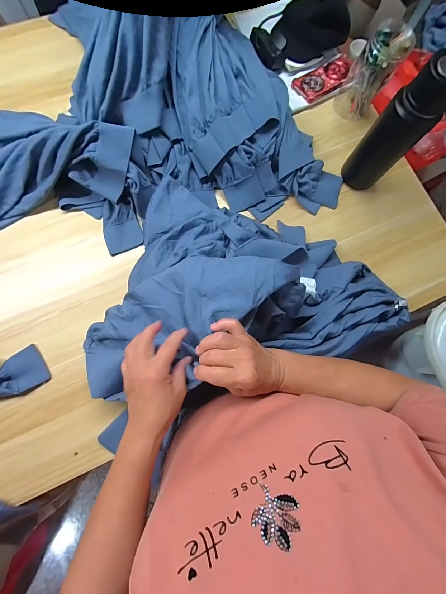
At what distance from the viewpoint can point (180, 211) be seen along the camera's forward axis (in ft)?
1.665

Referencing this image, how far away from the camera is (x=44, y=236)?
1.771 ft

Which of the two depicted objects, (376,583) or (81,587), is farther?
(81,587)

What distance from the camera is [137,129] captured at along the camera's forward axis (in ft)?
1.688

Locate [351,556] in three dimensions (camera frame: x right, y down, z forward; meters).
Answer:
(0.082, 0.165, 0.165)

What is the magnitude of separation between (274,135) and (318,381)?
481 mm

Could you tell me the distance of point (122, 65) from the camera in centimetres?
46.4

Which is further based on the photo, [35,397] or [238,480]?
[35,397]

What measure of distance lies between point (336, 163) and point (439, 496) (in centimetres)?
62.3

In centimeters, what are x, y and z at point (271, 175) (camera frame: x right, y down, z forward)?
(10.2, -25.5, 54.3)

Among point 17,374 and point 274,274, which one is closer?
point 274,274

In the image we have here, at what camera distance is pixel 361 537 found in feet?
0.563

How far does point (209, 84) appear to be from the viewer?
502 mm

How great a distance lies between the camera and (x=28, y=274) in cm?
52.3

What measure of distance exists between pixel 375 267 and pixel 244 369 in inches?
16.98

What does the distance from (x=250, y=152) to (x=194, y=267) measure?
11.10 inches

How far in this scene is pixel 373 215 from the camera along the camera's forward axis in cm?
58.1

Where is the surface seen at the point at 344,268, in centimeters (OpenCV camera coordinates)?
(23.3, -5.4, 49.6)

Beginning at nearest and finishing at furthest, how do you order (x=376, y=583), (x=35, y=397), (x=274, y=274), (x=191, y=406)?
(x=376, y=583) → (x=274, y=274) → (x=191, y=406) → (x=35, y=397)

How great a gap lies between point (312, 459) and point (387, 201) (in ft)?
1.919

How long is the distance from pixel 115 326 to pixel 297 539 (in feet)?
1.188

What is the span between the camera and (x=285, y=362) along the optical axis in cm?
34.5

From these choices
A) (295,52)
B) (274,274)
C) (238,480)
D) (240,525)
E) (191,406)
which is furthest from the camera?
(295,52)
